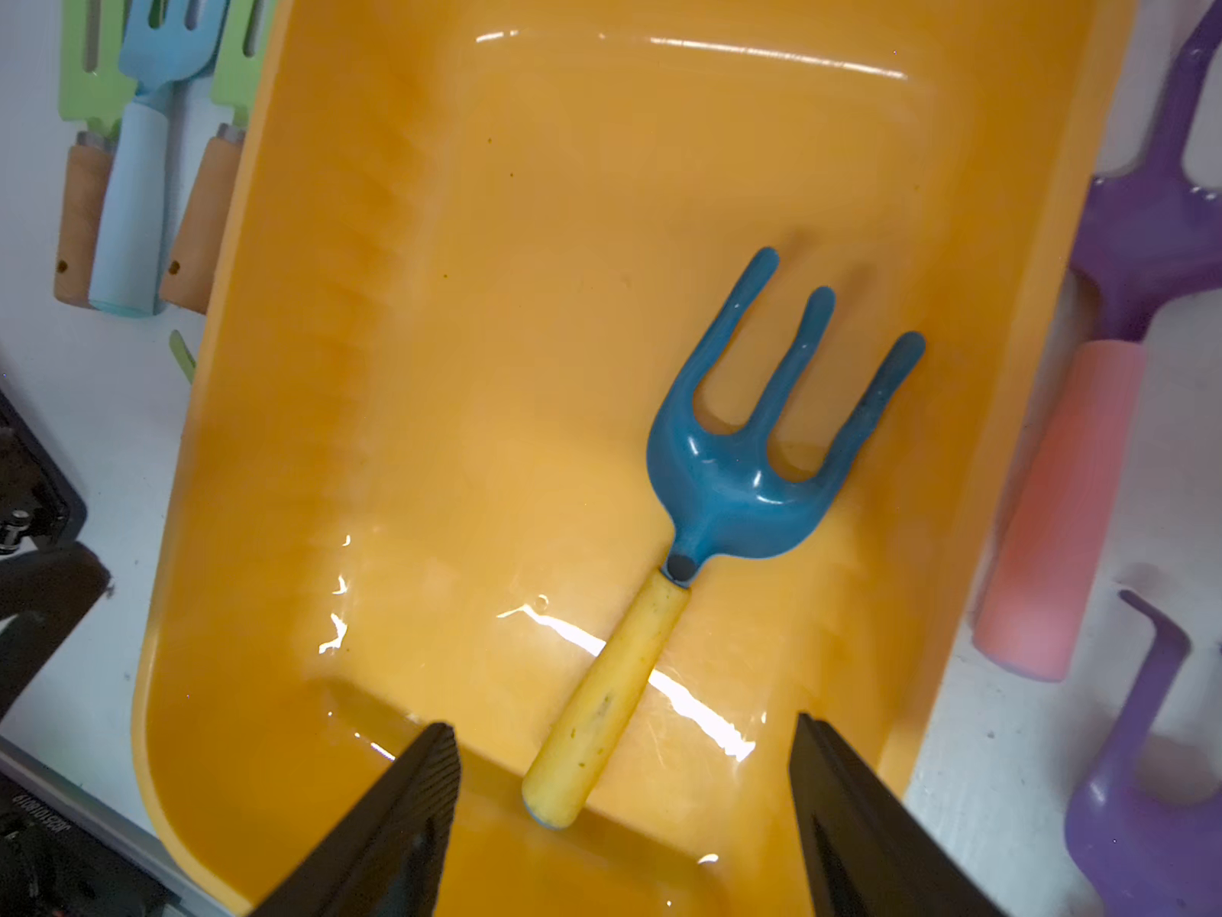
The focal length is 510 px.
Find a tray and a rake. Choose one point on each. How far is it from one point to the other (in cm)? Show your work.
Tray: pixel (399, 319), depth ≈ 24.5 cm
Rake: pixel (758, 475), depth ≈ 19.4 cm
Offset across the image ≈ 17.3 cm
Depth offset = 24.5 - 19.4 = 5.1 cm
Distance = sqrt(offset across the image^2 + depth offset^2) = sqrt(17.3^2 + 5.1^2) = 18.0 cm
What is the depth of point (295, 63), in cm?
19.2
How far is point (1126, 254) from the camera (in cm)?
16.9
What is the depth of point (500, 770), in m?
0.230
